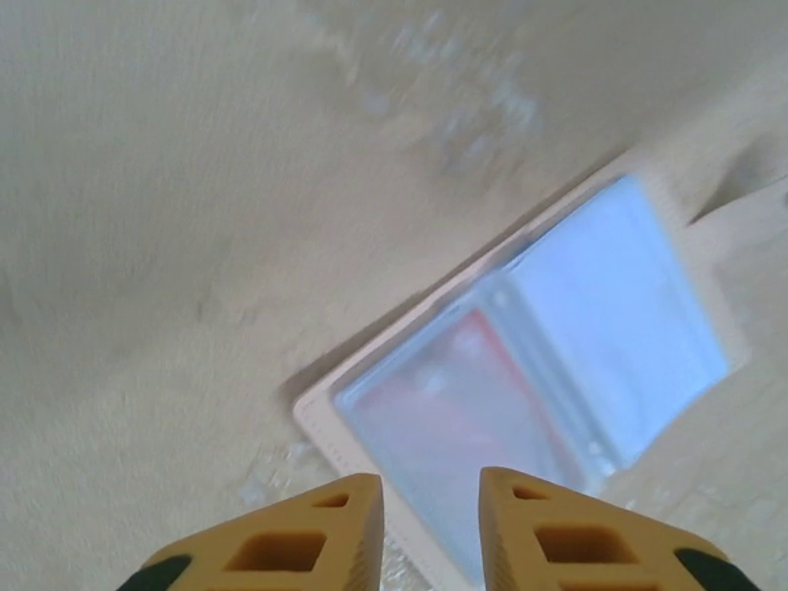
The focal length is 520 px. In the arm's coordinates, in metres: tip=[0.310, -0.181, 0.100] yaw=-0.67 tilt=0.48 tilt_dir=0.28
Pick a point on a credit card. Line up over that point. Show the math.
Credit card: at (462, 399)
Where the gripper would land: (353, 387)
Offset right in the picture ≈ 0.038 m
Offset up in the picture ≈ -0.007 m
Picture right, in the arm's axes = (cos(yaw), sin(yaw)) = (cos(-0.67), sin(-0.67)) = (0.784, -0.621)
Picture up, in the arm's axes = (-sin(yaw), cos(yaw)) = (0.621, 0.784)
Move = offset right × picture right + offset up × picture up = 0.038 × (0.784, -0.621) + (-0.007) × (0.621, 0.784) = (0.025, -0.029) m
Target = tip + move = (0.310, -0.181) + (0.025, -0.029) = (0.335, -0.210) m
Distance to move = √(0.025² + (-0.029)²) = 0.038 m
Lined up already (within 0.02 m)? 0.038 ≥ 0.02, so no
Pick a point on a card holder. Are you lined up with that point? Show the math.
Card holder: at (629, 318)
Where the gripper would land: (353, 387)
Offset right in the picture ≈ 0.106 m
Offset up in the picture ≈ 0.020 m
Picture right, in the arm's axes = (cos(yaw), sin(yaw)) = (cos(-0.67), sin(-0.67)) = (0.784, -0.621)
Picture up, in the arm's axes = (-sin(yaw), cos(yaw)) = (0.621, 0.784)
Move = offset right × picture right + offset up × picture up = 0.106 × (0.784, -0.621) + 0.020 × (0.621, 0.784) = (0.096, -0.050) m
Target = tip + move = (0.310, -0.181) + (0.096, -0.050) = (0.406, -0.231) m
Distance to move = √(0.096² + (-0.050)²) = 0.108 m
Lined up (within 0.02 m)? 0.108 ≥ 0.02, so no
